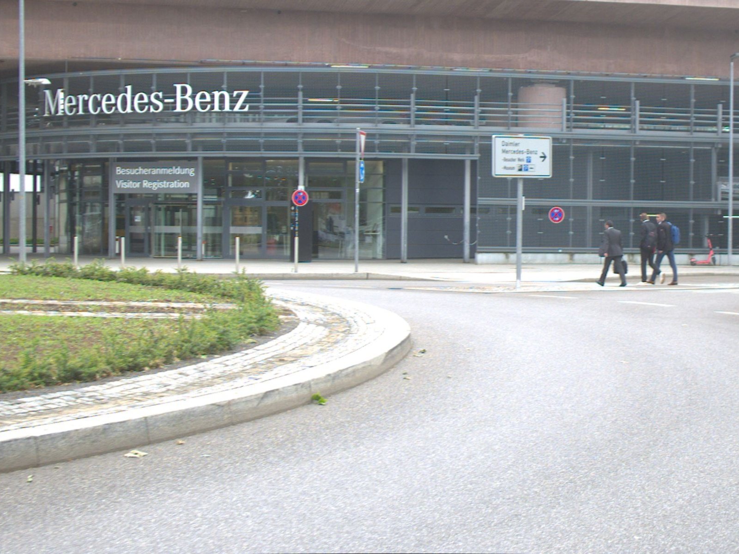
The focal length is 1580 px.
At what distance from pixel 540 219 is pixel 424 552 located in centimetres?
5325

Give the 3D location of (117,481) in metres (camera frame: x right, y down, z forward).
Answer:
(-1.41, 1.14, 8.85)

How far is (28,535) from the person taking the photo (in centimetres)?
744

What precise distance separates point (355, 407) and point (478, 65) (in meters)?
53.5

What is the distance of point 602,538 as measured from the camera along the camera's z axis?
304 inches

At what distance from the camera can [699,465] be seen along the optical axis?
10.0 metres

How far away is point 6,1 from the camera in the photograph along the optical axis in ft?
201

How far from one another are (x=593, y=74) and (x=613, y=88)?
4.97 m

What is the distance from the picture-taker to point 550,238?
6013cm

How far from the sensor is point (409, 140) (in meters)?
58.7

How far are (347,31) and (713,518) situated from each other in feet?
186

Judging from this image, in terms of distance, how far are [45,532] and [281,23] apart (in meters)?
57.0

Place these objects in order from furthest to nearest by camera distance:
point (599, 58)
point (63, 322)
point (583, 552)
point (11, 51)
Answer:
1. point (599, 58)
2. point (11, 51)
3. point (63, 322)
4. point (583, 552)

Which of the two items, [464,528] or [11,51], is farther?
[11,51]

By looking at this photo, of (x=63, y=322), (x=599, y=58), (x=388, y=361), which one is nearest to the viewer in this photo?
(x=388, y=361)

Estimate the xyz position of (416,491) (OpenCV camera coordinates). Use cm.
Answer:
(26, 119, 881)

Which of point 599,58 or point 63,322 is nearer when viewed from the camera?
point 63,322

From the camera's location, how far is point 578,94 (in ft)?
217

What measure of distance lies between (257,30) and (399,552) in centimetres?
5705

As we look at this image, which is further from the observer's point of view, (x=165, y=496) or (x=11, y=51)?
(x=11, y=51)

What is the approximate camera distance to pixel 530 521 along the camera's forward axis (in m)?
8.07

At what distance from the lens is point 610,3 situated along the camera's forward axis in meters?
62.9

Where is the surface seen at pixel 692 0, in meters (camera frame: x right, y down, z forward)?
(12.78, -10.86, 62.47)
